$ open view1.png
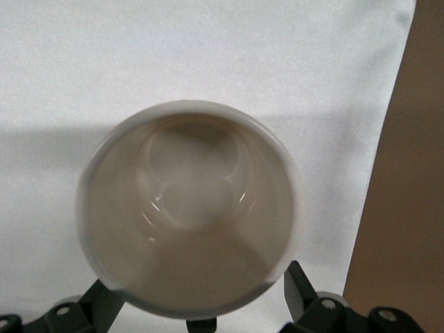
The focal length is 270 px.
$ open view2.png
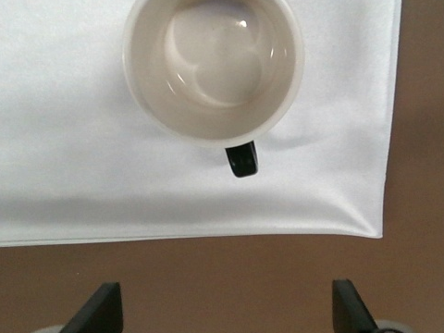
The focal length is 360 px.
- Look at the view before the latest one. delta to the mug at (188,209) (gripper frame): 0.01 meters to the left, 0.03 meters up and 0.02 meters forward
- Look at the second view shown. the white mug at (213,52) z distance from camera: 0.26 meters
